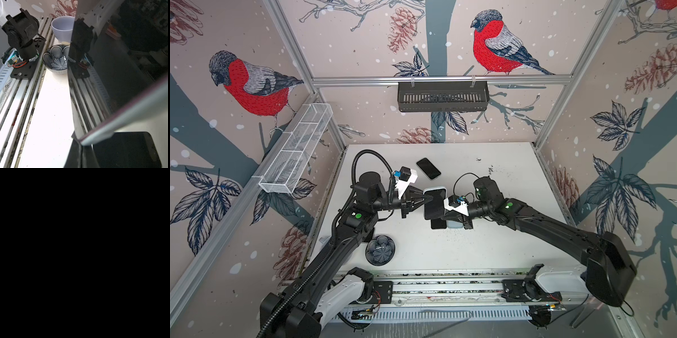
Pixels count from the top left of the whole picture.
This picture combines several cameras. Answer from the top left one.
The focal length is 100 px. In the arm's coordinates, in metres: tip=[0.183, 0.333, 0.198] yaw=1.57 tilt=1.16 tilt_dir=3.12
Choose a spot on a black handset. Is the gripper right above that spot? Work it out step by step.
Black handset: at (126, 150)
Going straight down, the gripper lands at: (75, 154)
Error right in the image ≈ 0.115 m
Error up in the image ≈ 0.005 m
Image right, in the arm's axes = (cos(yaw), sin(yaw)) = (cos(1.57), sin(1.57)) = (0.001, 1.000)
Image up, in the arm's axes = (-sin(yaw), cos(yaw)) = (-1.000, 0.001)
Move = error right × image right + error up × image up = 0.115 × (0.001, 1.000) + 0.005 × (-1.000, 0.001) = (-0.005, 0.115) m
New position = tip + move = (0.183, 0.333) + (-0.005, 0.115) = (0.178, 0.448) m
Length of the move = √((-0.005)² + 0.115²) = 0.115 m
Lined up (within 0.02 m)? 0.115 ≥ 0.02, so no
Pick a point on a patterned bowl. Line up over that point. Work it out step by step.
Patterned bowl: at (57, 60)
Going straight down, the gripper lands at: (75, 154)
Error right in the image ≈ -0.076 m
Error up in the image ≈ 0.265 m
Image right, in the arm's axes = (cos(yaw), sin(yaw)) = (cos(1.57), sin(1.57)) = (0.001, 1.000)
Image up, in the arm's axes = (-sin(yaw), cos(yaw)) = (-1.000, 0.001)
Move = error right × image right + error up × image up = -0.076 × (0.001, 1.000) + 0.265 × (-1.000, 0.001) = (-0.265, -0.076) m
New position = tip + move = (0.183, 0.333) + (-0.265, -0.076) = (-0.082, 0.257) m
Length of the move = √((-0.265)² + (-0.076)²) = 0.276 m
Lined up to begin with (within 0.02 m)? 0.276 ≥ 0.02, so no
